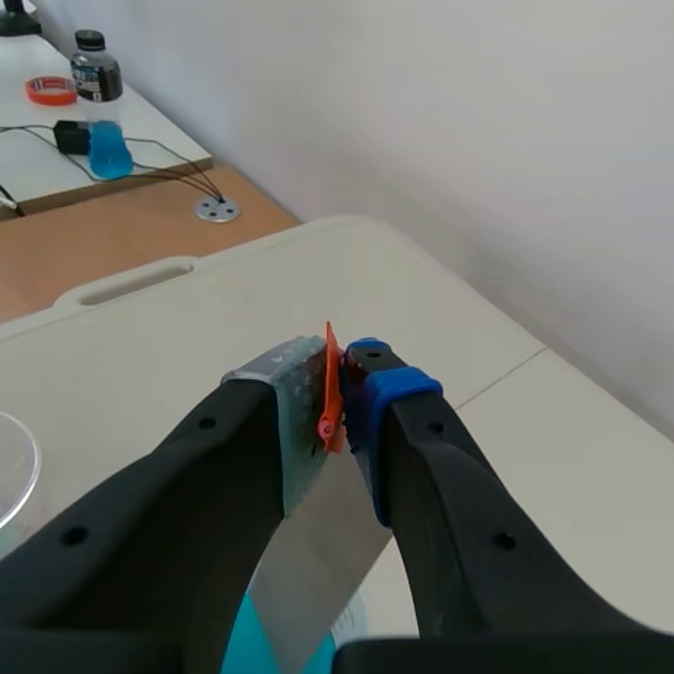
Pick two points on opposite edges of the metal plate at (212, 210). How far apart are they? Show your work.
Physical size: about 7.0 cm
Edges: (196, 207), (238, 213)
Apparent size = sqrt((238 - 196)^2 + (213 - 207)^2) = 42 px
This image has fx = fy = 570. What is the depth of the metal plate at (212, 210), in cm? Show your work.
Depth = focal length * physical size / apparent size = 570 * 7.0 / 42 = 95.0 cm
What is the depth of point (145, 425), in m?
0.406
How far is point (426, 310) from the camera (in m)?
0.546
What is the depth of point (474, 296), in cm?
57.0
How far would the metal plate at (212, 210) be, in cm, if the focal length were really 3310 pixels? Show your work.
Depth = focal length * physical size / apparent size = 3310 * 7.0 / 42 = 551.7 cm
